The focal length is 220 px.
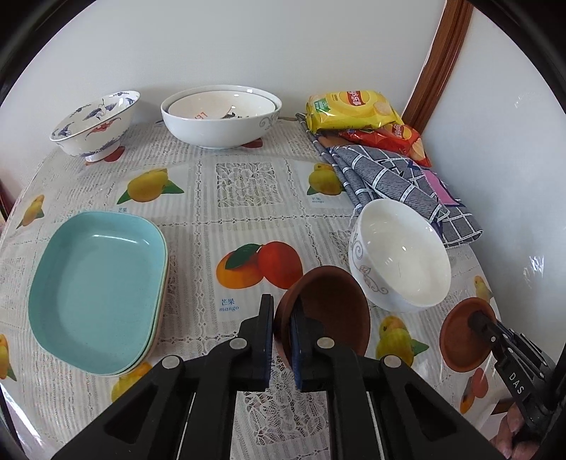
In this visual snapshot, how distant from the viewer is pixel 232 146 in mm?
291

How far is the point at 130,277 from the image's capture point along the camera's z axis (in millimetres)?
163

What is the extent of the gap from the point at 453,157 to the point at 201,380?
2.167 ft

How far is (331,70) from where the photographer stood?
0.363 metres

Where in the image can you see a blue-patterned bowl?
[96,124]

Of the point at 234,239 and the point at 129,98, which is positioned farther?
the point at 129,98

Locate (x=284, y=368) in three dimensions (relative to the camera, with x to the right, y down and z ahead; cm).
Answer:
(0.4, 10.0, 15.9)

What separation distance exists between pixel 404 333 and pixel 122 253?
299mm

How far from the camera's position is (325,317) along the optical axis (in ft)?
0.421

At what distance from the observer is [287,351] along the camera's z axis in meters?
0.101

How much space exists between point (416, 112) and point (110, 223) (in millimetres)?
723

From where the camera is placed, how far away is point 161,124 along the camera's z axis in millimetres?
335

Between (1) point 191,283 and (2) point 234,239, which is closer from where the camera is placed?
(1) point 191,283

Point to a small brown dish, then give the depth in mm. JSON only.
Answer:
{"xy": [333, 308], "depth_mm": 129}

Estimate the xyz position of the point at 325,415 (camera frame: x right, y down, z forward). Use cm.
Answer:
(3.8, 14.0, 13.8)

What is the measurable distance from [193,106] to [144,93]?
0.129m

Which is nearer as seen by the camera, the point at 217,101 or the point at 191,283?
the point at 191,283

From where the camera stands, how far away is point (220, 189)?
25.6 centimetres

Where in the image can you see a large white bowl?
(219, 117)

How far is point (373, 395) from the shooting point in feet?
0.199
